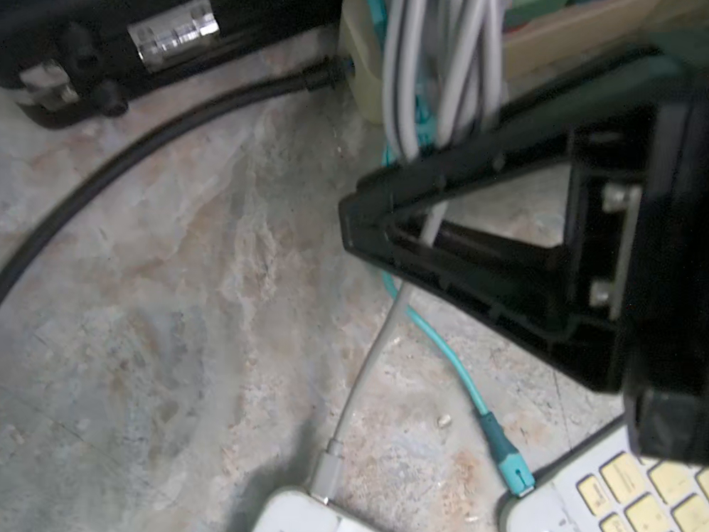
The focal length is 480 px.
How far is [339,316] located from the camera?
8.18 inches

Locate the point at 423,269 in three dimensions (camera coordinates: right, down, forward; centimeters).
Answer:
(1.9, 0.2, 13.7)

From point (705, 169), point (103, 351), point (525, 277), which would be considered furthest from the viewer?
point (103, 351)

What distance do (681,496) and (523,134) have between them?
180 mm

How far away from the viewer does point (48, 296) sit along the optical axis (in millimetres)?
200

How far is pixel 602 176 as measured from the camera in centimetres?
9.9

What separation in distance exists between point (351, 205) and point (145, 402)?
125 mm

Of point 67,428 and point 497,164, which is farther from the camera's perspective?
point 67,428

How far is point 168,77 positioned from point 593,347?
19.2cm

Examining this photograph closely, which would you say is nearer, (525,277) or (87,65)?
(525,277)

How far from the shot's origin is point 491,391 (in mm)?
205

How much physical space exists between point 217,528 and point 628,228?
17.5 cm

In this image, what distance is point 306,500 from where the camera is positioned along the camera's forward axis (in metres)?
0.188

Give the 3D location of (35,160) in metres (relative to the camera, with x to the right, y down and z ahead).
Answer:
(-0.143, -0.043, 0.214)

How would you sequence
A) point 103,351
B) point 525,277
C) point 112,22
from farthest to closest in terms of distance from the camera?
point 103,351, point 112,22, point 525,277

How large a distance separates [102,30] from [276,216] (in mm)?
90

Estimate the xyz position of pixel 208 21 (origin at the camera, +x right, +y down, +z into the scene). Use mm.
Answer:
(-57, -88, 193)

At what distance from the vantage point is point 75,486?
0.184m

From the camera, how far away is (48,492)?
182 mm

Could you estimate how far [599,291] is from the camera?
10.7 centimetres

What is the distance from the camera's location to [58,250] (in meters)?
0.205

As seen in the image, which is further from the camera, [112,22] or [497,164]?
[112,22]

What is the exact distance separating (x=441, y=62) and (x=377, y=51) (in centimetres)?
9.8
